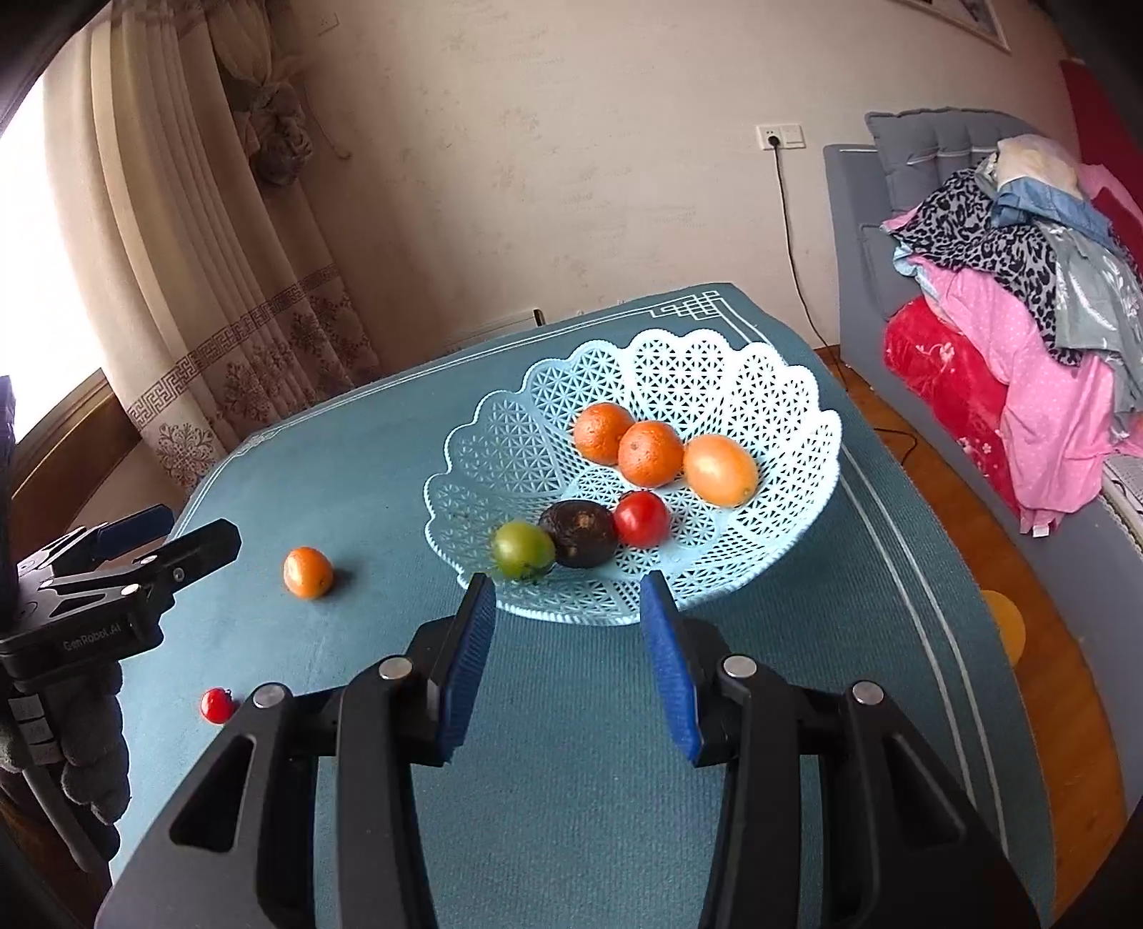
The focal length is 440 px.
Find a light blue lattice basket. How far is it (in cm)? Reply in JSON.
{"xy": [513, 459], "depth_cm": 28.3}
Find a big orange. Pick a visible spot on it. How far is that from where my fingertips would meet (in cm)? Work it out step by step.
Where the fingertips would meet: pixel (570, 593), depth ≈ 12.9 cm
Big orange: pixel (649, 446), depth ≈ 23.4 cm
Ahead = object depth - fingertip depth = 23.4 - 12.9 = 10.5 cm
Right of the fingertips ≈ 4.3 cm
Down from the fingertips ≈ -5.0 cm
Distance = √(ahead² + right² + down²) = √(10.5² + 4.3² + (-5.0)²) = 12.4 cm
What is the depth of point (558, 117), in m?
1.004
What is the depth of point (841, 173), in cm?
99.1
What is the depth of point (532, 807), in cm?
14.3
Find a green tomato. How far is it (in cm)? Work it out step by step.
Location: (521, 547)
Edges: (494, 559), (551, 540)
Size in pixels = √((551 - 494)² + (559 - 540)²) = 60 px
Physical size ≈ 2.9 cm
Depth = focal length × physical size / size in pixels = 440 × 2.9 / 60 = 21.3 cm
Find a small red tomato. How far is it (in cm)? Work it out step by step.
Location: (641, 514)
Edges: (642, 490), (642, 547)
Size in pixels = 547 - 490 = 57 px
Physical size ≈ 2.8 cm
Depth = focal length × physical size / size in pixels = 440 × 2.8 / 57 = 21.6 cm
